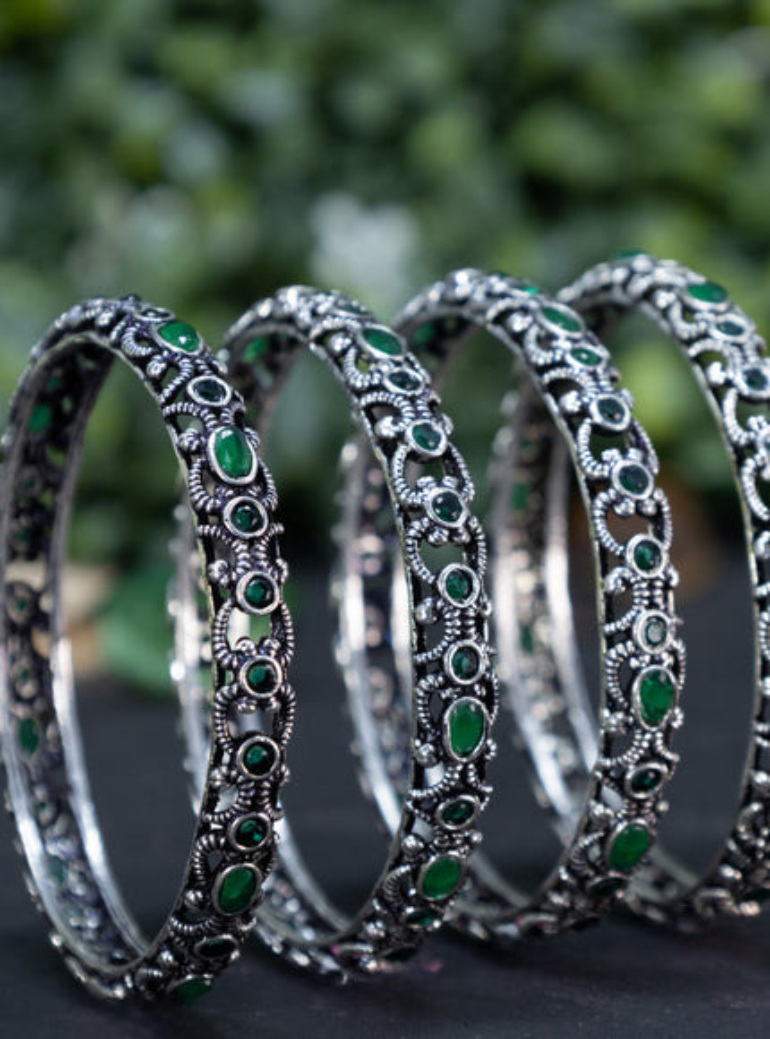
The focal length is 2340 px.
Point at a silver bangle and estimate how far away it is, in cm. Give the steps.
Location: (427, 615)
Opposite edges: (362, 309), (410, 953)
Size in the image = sqrt((410 - 362)^2 + (953 - 309)^2) = 646 px
Actual size: about 6.4 cm
Depth = focal length * actual size / size in the image = 2340 * 6.4 / 646 = 23.2 cm
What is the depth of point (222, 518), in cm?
22.2
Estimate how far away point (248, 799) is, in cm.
22.5
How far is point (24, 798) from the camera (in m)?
0.268
